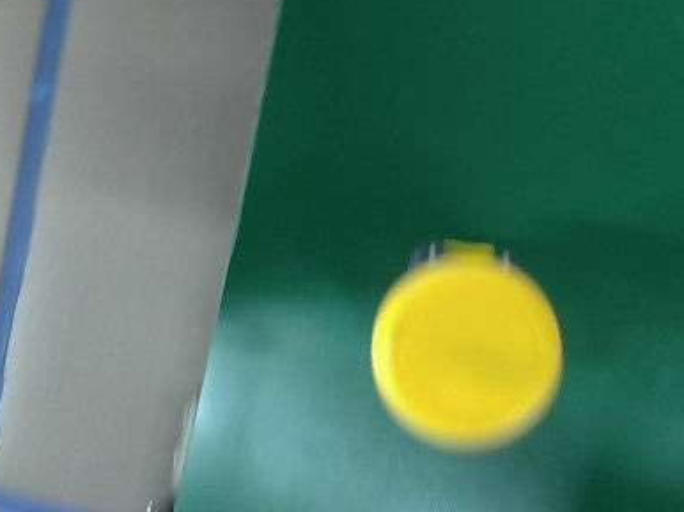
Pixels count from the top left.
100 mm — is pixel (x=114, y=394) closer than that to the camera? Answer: No
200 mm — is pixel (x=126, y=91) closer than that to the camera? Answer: No
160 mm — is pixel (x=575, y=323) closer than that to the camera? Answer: No
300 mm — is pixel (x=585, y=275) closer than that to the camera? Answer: Yes
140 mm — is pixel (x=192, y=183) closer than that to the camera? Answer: No
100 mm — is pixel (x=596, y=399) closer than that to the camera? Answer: No
